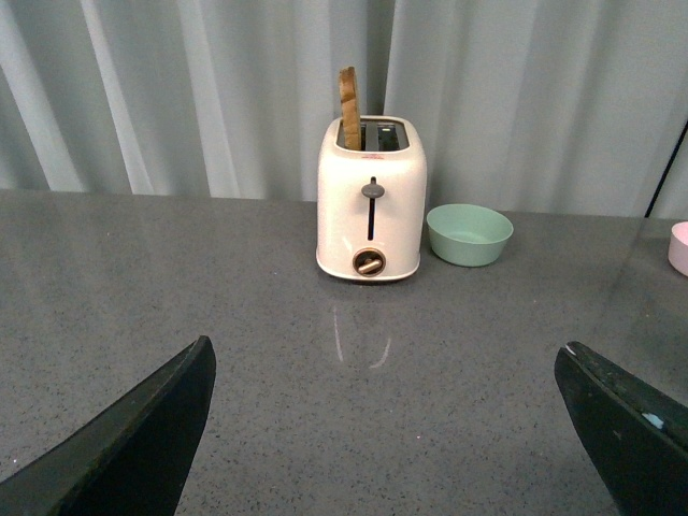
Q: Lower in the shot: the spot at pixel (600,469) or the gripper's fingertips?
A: The spot at pixel (600,469)
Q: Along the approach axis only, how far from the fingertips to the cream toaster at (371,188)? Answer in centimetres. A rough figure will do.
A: 36
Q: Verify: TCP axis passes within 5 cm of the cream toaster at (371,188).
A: No
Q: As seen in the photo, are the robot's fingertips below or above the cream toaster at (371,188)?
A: Below
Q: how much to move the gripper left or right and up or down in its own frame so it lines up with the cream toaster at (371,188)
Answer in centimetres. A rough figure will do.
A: right by 2; down by 9
